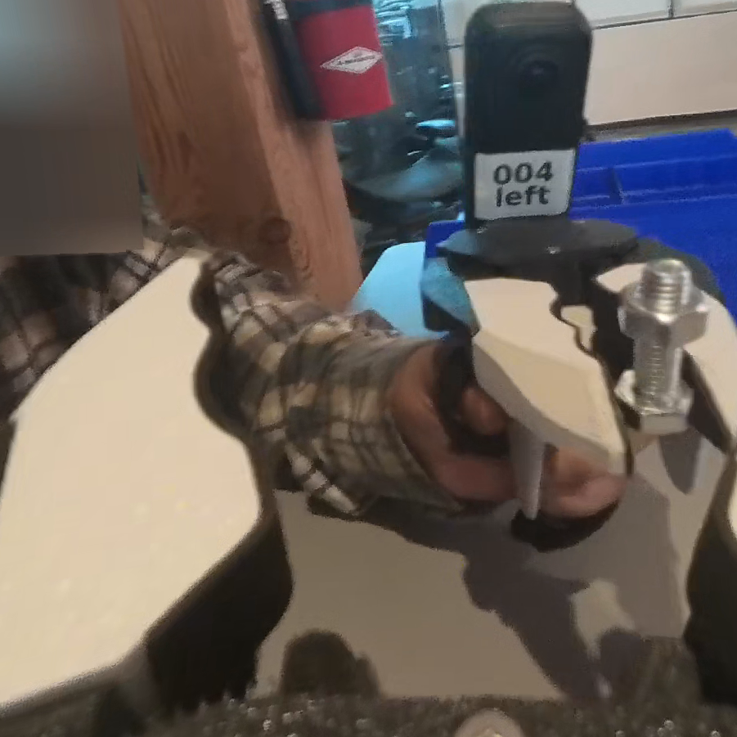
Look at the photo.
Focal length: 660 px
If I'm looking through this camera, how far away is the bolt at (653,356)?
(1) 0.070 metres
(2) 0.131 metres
(2) 0.131 metres
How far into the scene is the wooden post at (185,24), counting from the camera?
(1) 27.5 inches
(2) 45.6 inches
(1) 27.5 inches
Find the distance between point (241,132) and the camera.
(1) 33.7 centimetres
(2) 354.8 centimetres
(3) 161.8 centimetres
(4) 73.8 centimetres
(4) 73.8 centimetres
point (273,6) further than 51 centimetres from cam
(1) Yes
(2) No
(1) Yes
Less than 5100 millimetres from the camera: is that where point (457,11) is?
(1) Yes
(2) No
(1) Yes
